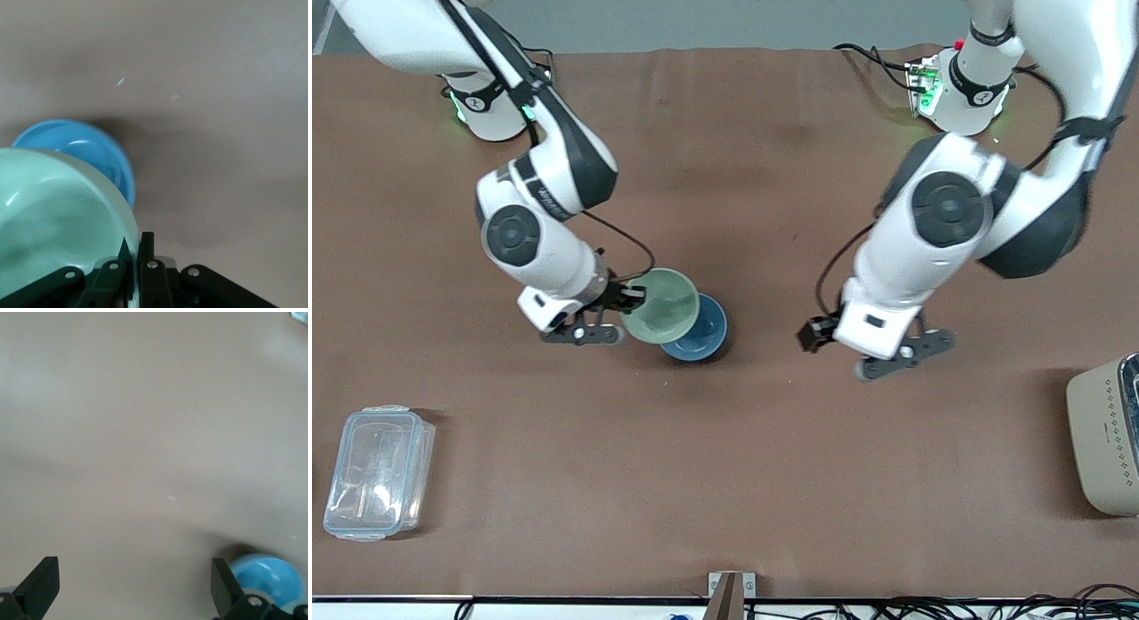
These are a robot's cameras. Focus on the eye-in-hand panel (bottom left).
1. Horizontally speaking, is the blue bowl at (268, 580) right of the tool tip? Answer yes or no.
yes
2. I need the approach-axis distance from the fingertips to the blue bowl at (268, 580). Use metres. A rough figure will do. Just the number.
0.27
